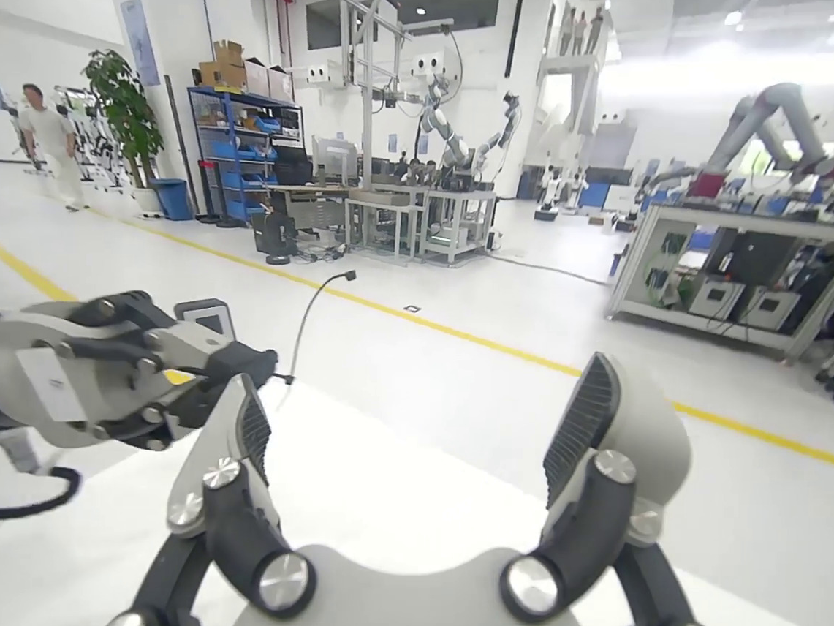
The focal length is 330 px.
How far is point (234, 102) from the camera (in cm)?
402.8
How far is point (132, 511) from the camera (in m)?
0.391
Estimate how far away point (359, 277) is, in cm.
326.0
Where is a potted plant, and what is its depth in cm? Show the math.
Position in the image: (118, 88)
Edge pixels: (115, 135), (155, 118)
Size in the image = sqrt((155 - 115)**2 + (135 - 118)**2) = 43 px
Real size ~ 50.7 cm
Depth = focal length * real size / size in the image = 330 * 50.7 / 43 = 389.1 cm
